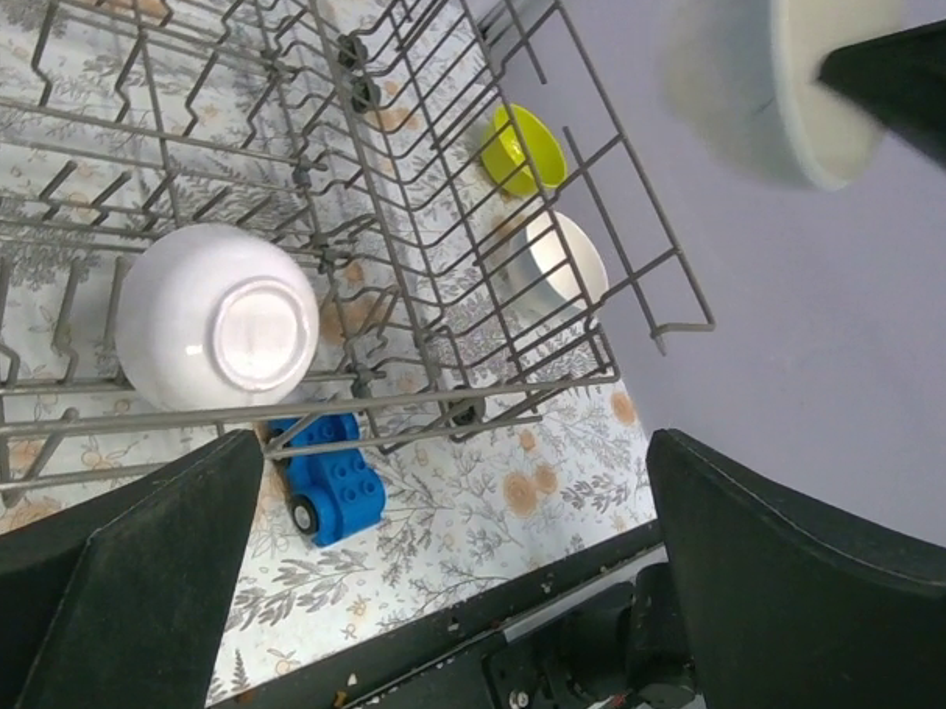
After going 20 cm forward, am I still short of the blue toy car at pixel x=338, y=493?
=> no
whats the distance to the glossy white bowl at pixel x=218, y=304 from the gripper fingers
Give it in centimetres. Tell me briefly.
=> The gap is 22.1 cm.
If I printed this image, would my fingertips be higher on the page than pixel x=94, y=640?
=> Yes.
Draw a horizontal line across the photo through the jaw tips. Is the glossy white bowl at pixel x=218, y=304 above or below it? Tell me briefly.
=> The glossy white bowl at pixel x=218, y=304 appears above the jaw tips in the photo.
